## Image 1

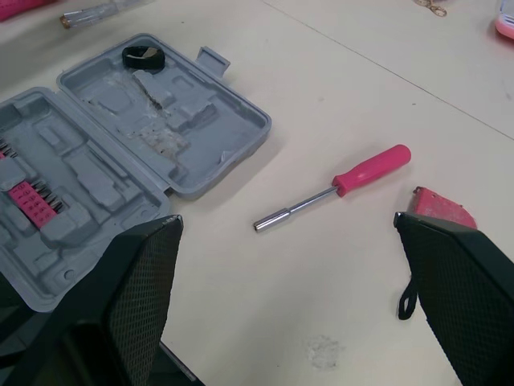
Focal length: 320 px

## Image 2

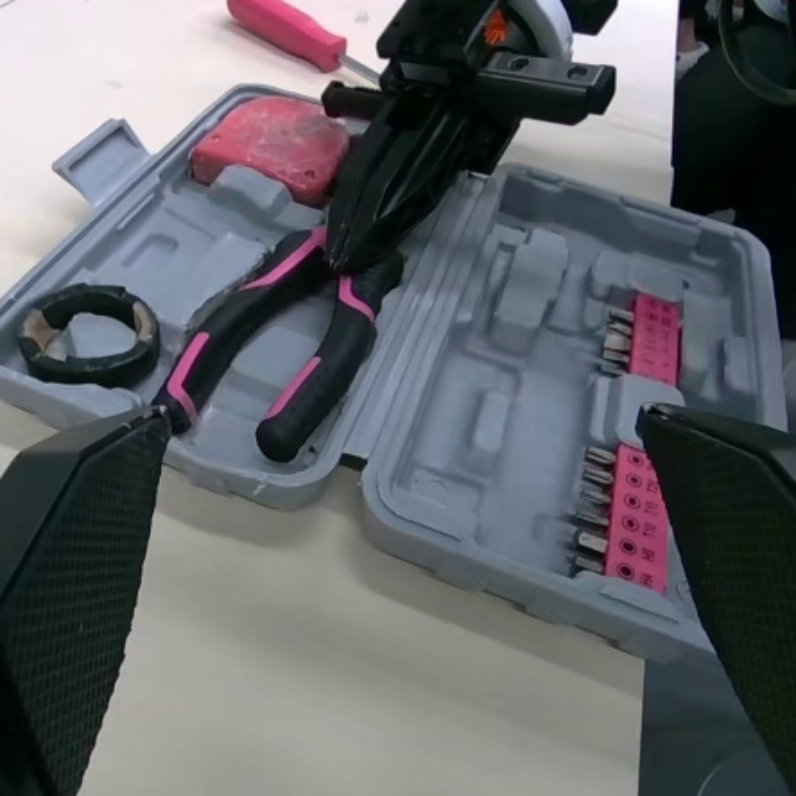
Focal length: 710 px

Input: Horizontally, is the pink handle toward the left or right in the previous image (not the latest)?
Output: right
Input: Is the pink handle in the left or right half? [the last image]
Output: left
